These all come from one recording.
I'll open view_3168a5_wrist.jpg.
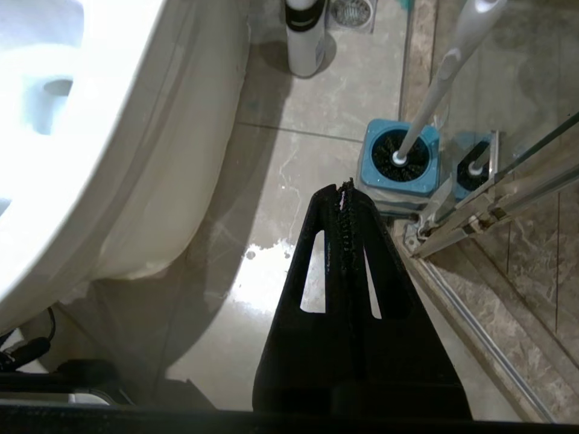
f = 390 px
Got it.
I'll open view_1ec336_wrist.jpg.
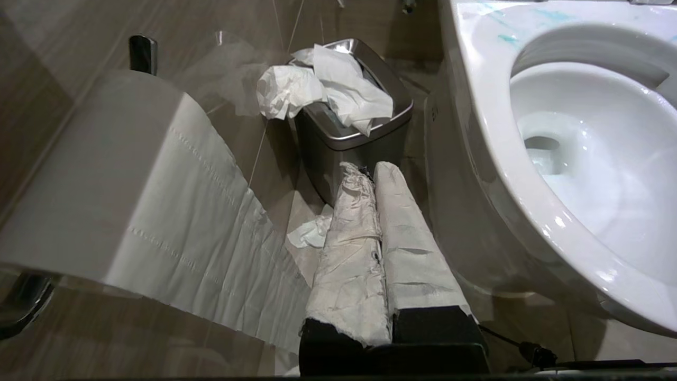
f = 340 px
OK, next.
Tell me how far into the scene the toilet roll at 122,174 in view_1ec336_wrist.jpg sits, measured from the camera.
The z-distance from the camera to the toilet roll at 122,174 in view_1ec336_wrist.jpg is 6.1 inches.

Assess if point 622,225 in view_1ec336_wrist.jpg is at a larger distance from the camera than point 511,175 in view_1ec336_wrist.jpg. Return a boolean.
True

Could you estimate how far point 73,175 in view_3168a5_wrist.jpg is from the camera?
The z-distance from the camera to point 73,175 in view_3168a5_wrist.jpg is 11.0 inches.

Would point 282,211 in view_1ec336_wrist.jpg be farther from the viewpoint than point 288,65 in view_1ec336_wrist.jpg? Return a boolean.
True

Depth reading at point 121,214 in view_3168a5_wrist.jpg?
The photo places point 121,214 in view_3168a5_wrist.jpg at a depth of 14.4 inches.

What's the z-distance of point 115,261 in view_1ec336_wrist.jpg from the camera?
The camera depth at point 115,261 in view_1ec336_wrist.jpg is 5.7 inches.

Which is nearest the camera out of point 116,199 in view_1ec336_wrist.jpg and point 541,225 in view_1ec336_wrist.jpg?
From the camera's viewpoint, the closer of point 116,199 in view_1ec336_wrist.jpg and point 541,225 in view_1ec336_wrist.jpg is point 116,199 in view_1ec336_wrist.jpg.

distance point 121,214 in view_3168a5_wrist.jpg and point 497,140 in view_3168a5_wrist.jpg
Taking depth into account, point 121,214 in view_3168a5_wrist.jpg and point 497,140 in view_3168a5_wrist.jpg are 14.0 inches apart.

